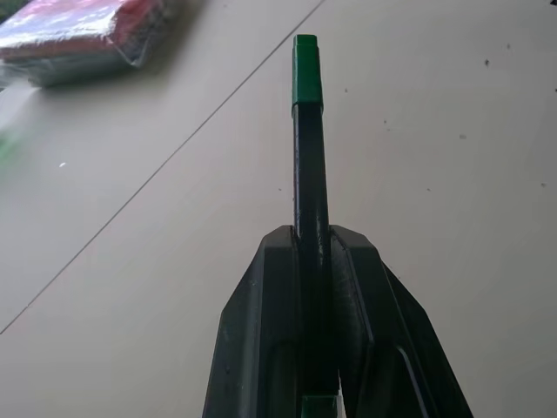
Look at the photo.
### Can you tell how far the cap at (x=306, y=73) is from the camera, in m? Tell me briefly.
The camera sees the cap at (x=306, y=73) at a depth of 0.108 m.

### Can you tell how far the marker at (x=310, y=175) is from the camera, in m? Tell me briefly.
The camera sees the marker at (x=310, y=175) at a depth of 0.096 m.

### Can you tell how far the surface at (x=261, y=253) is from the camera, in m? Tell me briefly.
The camera sees the surface at (x=261, y=253) at a depth of 0.076 m.

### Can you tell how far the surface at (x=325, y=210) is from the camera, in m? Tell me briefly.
The camera sees the surface at (x=325, y=210) at a depth of 0.091 m.

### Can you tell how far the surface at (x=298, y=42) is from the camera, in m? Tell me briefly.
The camera sees the surface at (x=298, y=42) at a depth of 0.116 m.

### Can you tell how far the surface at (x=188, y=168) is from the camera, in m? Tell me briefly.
The camera sees the surface at (x=188, y=168) at a depth of 0.249 m.

